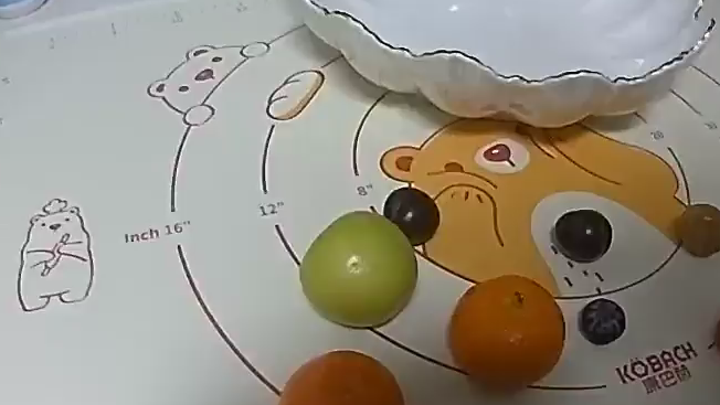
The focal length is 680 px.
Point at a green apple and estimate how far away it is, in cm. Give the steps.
Pixel: (358, 268)
Edge pixels: (319, 314), (401, 231)
Apparent span = √((401 - 319)² + (314 - 231)²) = 117 px
Physical span ≈ 4.8 cm
Distance from the camera = focal length × physical span / apparent span = 680 × 4.8 / 117 = 27.9 cm
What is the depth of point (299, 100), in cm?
41.0
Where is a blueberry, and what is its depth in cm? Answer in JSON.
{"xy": [601, 321], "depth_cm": 27.3}
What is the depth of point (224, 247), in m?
0.329
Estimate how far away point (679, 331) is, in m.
0.282
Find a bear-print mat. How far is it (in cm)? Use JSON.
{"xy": [91, 368], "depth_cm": 28.4}
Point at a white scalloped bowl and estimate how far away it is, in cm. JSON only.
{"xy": [494, 3], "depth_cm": 48.2}
